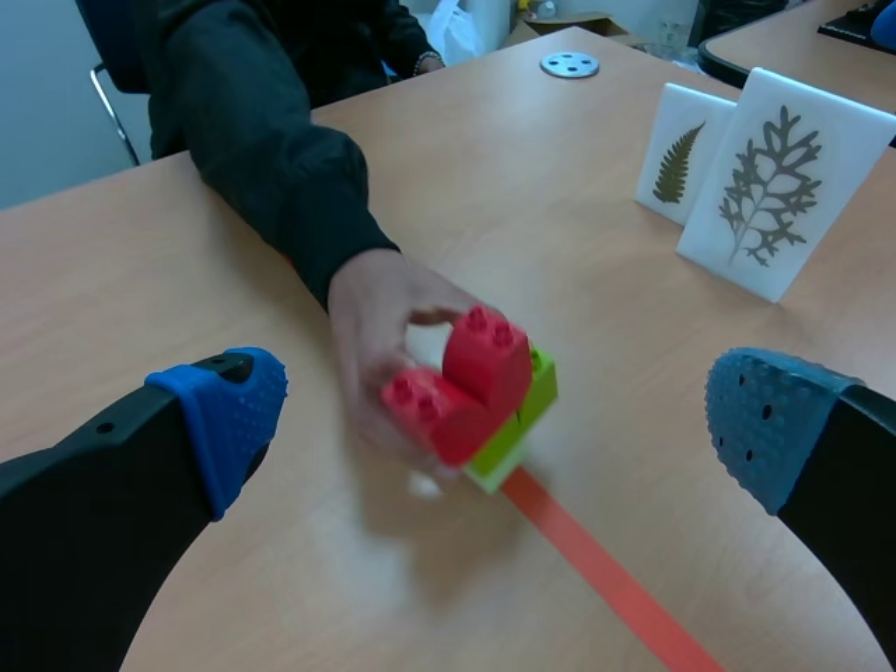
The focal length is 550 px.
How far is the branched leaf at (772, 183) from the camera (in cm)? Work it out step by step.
Actual size ≈ 10.1 cm
Edges: (753, 258), (790, 116)
Apparent size = √((790 - 753)² + (258 - 116)²) = 147 px
Depth = focal length · actual size / apparent size = 550 · 10.1 / 147 = 37.8 cm
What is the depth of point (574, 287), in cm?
41.9
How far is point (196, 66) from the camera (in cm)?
42.9
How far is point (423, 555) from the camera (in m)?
0.29
